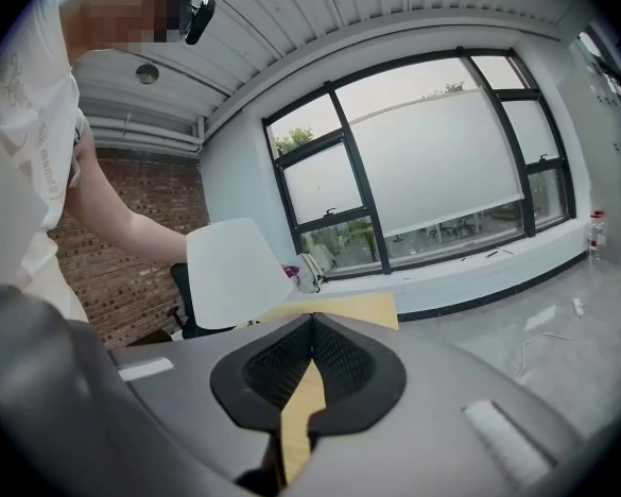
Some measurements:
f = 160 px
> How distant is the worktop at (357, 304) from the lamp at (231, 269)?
1.5 feet
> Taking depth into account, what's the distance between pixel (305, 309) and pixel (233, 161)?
6.3 feet
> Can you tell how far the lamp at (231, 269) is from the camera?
0.8 feet
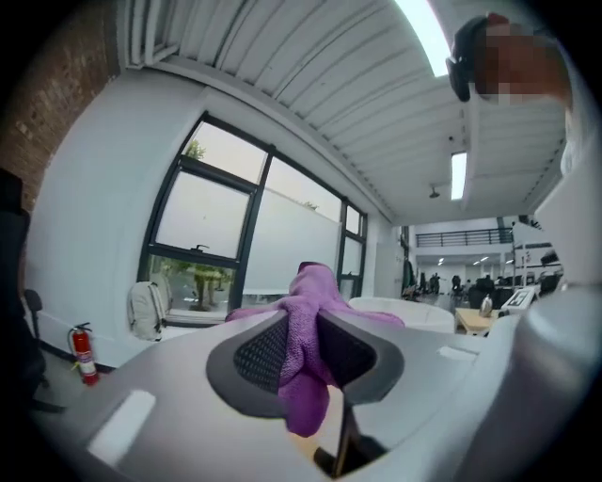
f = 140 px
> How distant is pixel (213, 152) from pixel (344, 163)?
6.0 feet
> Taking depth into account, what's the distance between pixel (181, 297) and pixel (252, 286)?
2.4 feet
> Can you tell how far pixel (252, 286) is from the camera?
4.9 feet
